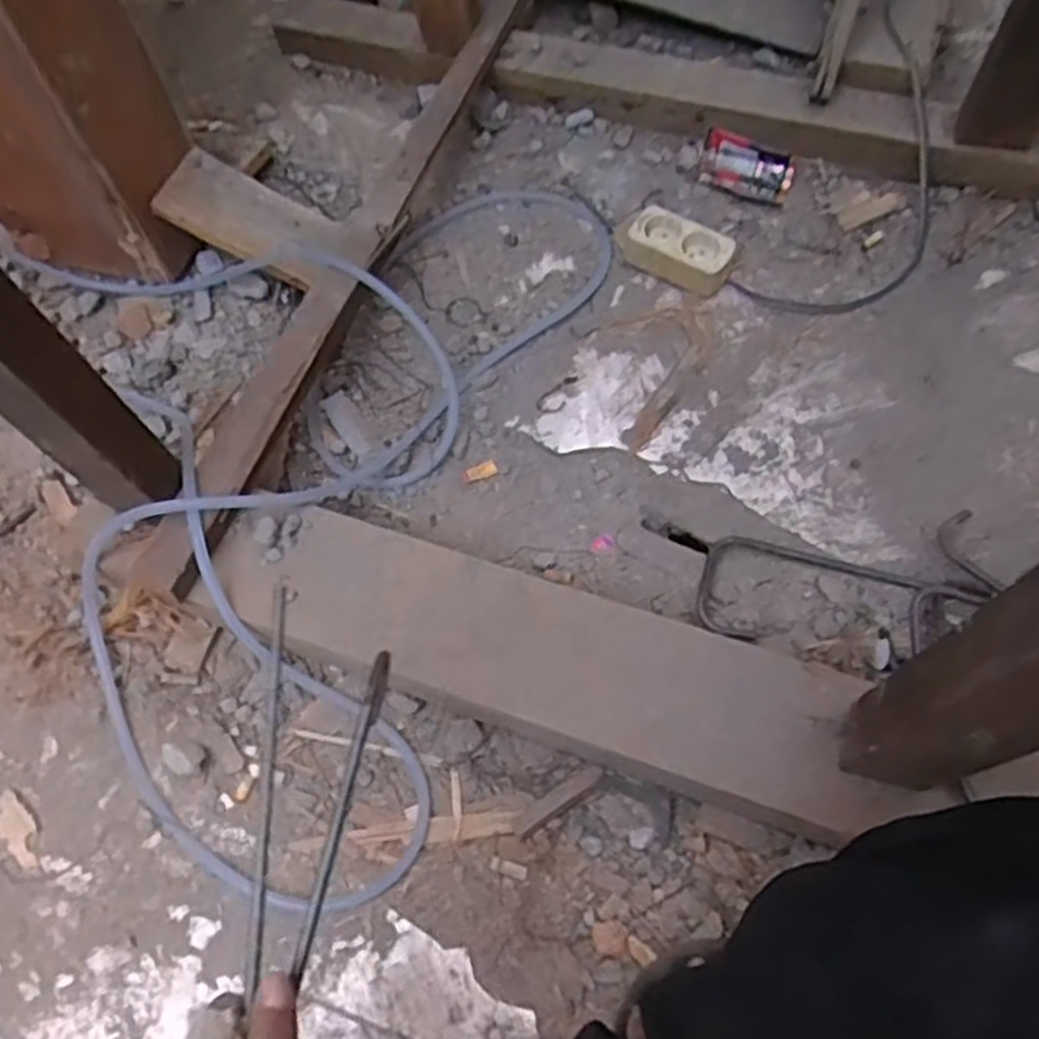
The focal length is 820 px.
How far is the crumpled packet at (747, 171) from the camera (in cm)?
93.0
